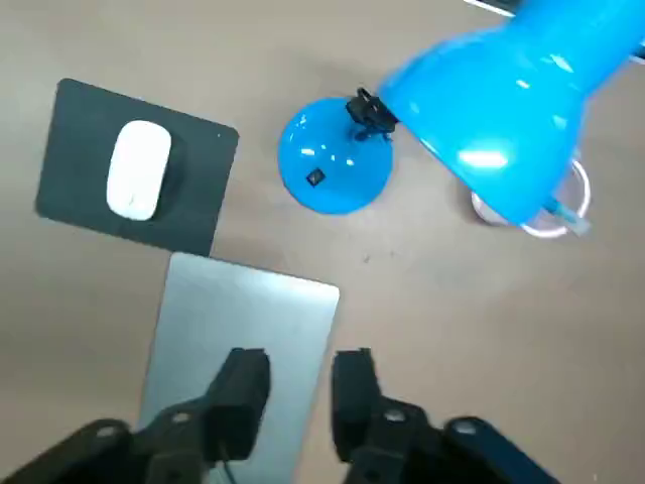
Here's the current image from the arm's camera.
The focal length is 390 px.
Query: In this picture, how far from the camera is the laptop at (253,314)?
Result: 19.3 in
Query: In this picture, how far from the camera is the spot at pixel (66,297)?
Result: 18.5 in
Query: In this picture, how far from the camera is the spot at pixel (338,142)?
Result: 18.3 in
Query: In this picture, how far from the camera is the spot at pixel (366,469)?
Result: 3.1 in
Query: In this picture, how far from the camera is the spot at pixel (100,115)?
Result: 17.5 in
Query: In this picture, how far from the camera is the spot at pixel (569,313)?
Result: 20.8 in
